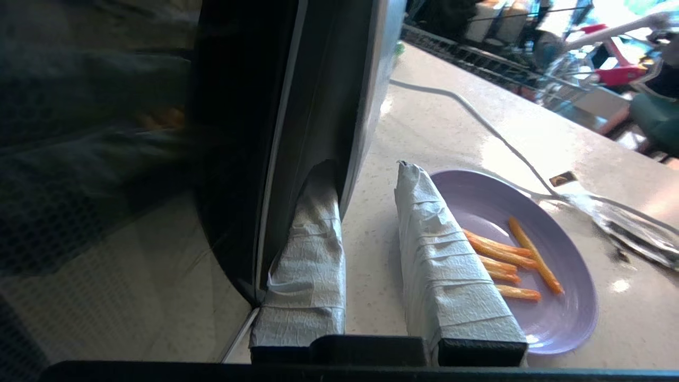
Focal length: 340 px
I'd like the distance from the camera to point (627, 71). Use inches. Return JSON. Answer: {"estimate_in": 31.8}
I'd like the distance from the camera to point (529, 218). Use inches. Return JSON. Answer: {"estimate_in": 14.7}
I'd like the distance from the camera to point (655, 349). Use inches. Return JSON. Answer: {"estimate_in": 12.8}
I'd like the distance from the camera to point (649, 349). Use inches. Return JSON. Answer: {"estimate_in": 12.8}
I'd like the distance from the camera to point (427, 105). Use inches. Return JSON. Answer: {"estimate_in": 19.6}
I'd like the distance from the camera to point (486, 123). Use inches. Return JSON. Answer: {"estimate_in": 19.8}
